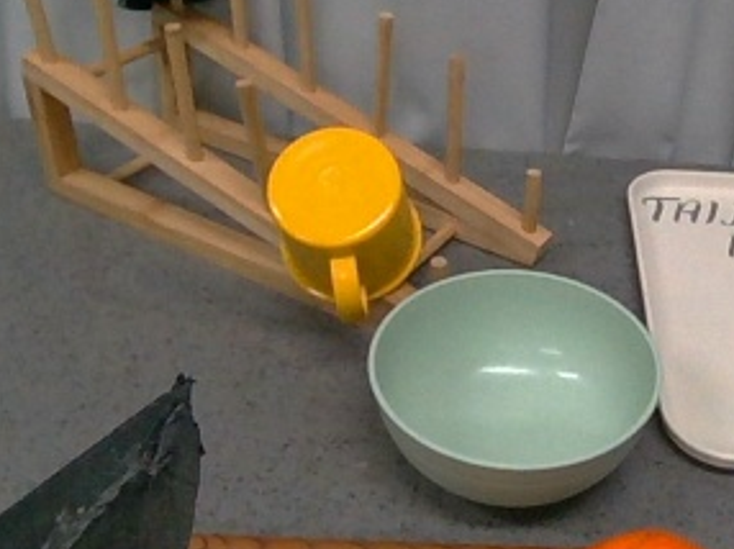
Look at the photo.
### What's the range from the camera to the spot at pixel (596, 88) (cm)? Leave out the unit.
70.7

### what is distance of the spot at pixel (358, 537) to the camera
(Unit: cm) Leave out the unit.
46.8

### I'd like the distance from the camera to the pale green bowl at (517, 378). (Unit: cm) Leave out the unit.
52.7

